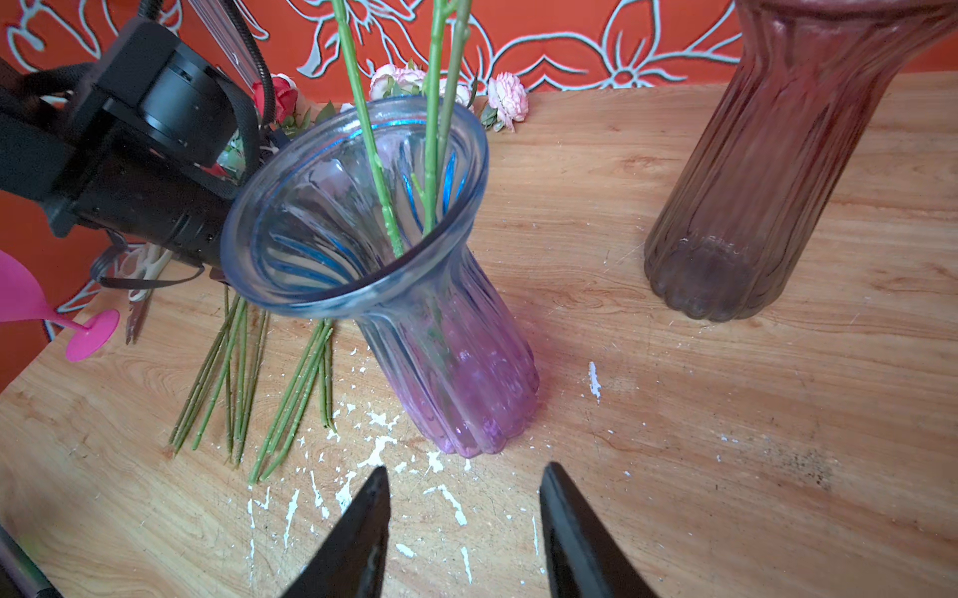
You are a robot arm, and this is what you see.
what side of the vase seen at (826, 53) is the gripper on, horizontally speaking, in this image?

left

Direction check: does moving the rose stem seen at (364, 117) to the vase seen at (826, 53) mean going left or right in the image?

right

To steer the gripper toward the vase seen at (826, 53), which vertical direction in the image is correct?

up

